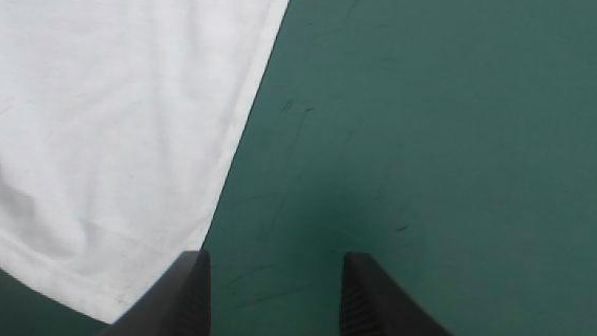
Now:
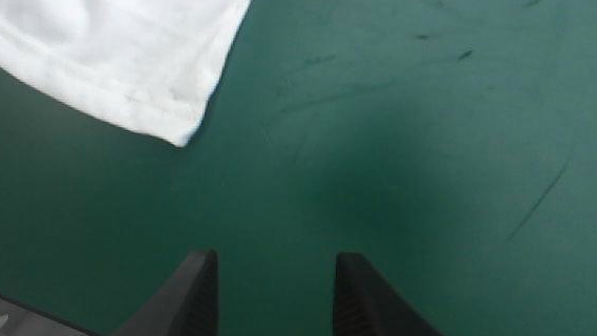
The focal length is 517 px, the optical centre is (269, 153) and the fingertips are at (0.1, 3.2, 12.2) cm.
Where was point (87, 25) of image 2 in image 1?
[86, 244]
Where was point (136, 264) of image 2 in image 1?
out of view
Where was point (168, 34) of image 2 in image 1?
[149, 250]
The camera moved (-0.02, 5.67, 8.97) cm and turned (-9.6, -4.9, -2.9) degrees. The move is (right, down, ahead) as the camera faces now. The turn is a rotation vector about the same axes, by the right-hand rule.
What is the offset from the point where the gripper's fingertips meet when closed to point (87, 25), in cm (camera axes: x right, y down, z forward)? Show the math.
Match in image 1: (86, 244)
Lens distortion: small
Without the rotation = (86, 244) rotated by (9.6, 4.9, 2.9) degrees = (135, 147)
Disparity in y = 147 − 25 = 122 px
Pixels from centre = 147 − 153 = -6 px
Depth = (focal length × move down − pixels from centre × move ahead) ÷ disparity = (517 × 5.67 − (-6) × 8.97) ÷ 122 = (2931.39 − (-53.82)) ÷ 122 = 2985.21 ÷ 122 = 24.5 cm
Right of the camera = (x − centre x) × depth ÷ focal length = (87 − 269) × 24.5 ÷ 517 = -8.6 cm
Down from the camera = (y − centre y) × depth ÷ focal length = (25 − 153) × 24.5 ÷ 517 = -6.1 cm
From the fingertips = (right, down, depth) − fingertips = (-8.6, -6.1, 24.5) − (0.1, 3.2, 12.2) = (-8.7, -9.3, 12.3) cm
Between the fingers? no
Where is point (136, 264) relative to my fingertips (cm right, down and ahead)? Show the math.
Match in image 1: out of view, so can't triangulate
Estimated depth ≈ 25.3 cm
Right of the camera = (x − centre x) × depth ÷ focal length = (136 − 269) × 25.3 ÷ 517 = -6.5 cm
Down from the camera = (y − centre y) × depth ÷ focal length = (264 − 153) × 25.3 ÷ 517 = 5.4 cm
From the fingertips = (right, down, depth) − fingertips = (-6.5, 5.4, 25.3) − (0.1, 3.2, 12.2) = (-6.6, 2.2, 13.1) cm
Between the fingers? no
